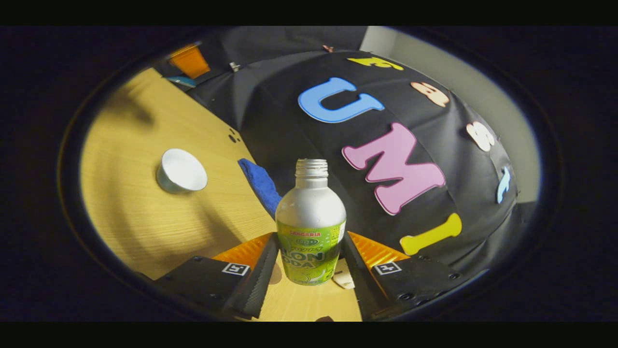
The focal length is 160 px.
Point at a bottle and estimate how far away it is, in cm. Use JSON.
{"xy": [311, 227], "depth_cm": 11.3}
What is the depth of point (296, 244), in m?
0.12
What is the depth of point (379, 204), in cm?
56.2
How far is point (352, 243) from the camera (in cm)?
12.0
